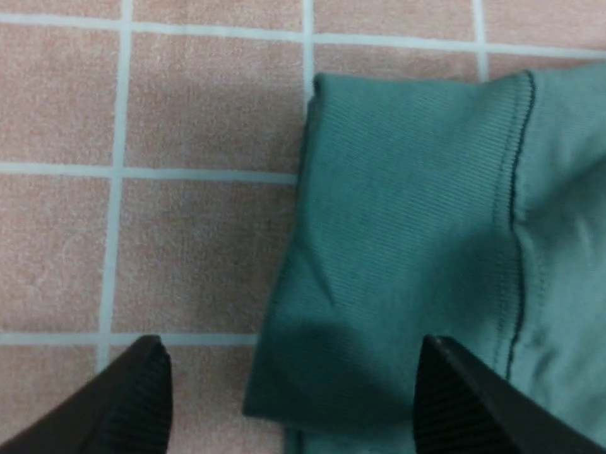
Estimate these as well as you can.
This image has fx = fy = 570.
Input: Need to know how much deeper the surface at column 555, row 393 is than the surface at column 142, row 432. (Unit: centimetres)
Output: 5.6
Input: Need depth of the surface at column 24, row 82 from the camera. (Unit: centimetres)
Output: 15.4
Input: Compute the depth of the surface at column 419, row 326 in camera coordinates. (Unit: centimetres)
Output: 15.0
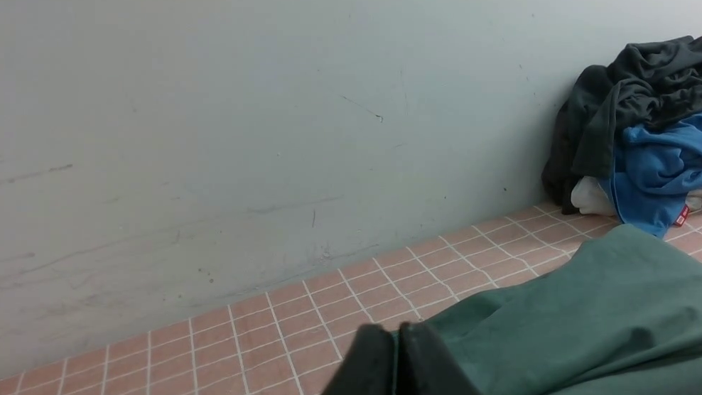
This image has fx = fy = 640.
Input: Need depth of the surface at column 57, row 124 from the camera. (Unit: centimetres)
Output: 70.3
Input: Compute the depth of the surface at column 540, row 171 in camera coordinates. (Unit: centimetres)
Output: 88.3
